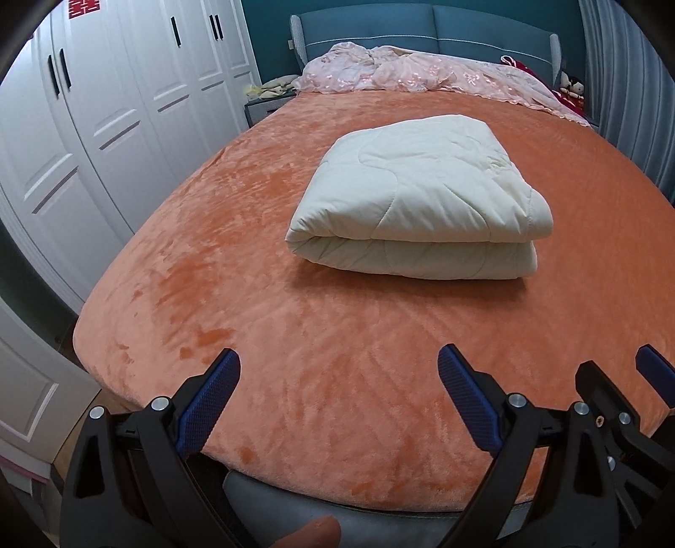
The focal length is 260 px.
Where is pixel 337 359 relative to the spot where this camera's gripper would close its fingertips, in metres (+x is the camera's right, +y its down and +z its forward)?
(0.001, 0.040, 0.092)

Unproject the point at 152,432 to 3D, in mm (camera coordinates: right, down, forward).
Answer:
(-54, 46, 51)

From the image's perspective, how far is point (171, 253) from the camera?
368 millimetres

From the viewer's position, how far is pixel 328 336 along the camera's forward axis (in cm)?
24.0

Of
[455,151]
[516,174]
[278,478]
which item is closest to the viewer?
[278,478]

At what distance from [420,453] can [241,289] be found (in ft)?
0.835

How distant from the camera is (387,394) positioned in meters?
0.194

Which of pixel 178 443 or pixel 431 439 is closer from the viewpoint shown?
pixel 178 443

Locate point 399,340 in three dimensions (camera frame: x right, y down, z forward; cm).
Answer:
(5.7, 5.9, 22.6)

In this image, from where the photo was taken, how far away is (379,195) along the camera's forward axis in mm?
216

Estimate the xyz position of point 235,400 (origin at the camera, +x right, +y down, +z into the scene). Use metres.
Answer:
(-0.093, 0.115, 0.205)

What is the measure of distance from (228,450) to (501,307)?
0.298 meters

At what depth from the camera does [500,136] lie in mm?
550

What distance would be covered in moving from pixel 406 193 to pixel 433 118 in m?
0.213

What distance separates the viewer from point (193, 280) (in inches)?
12.44

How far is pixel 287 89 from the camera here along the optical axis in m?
1.498

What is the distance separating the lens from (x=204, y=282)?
31.1cm

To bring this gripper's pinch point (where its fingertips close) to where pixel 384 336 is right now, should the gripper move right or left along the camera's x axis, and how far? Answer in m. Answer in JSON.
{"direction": "right", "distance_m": 0.043}

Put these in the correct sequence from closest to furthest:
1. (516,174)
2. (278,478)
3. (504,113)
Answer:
(278,478) → (516,174) → (504,113)

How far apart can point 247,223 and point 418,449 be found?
0.376 metres

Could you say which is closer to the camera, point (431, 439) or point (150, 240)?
point (431, 439)

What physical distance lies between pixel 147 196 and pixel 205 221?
950 mm

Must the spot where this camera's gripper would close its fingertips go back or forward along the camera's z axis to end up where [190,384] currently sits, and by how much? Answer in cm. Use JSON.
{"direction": "back", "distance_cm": 5.2}

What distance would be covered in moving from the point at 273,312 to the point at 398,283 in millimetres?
136

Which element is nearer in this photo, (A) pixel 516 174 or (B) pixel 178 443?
(B) pixel 178 443

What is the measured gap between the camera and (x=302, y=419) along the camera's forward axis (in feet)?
0.627

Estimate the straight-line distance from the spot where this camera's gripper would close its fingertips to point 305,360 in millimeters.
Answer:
108
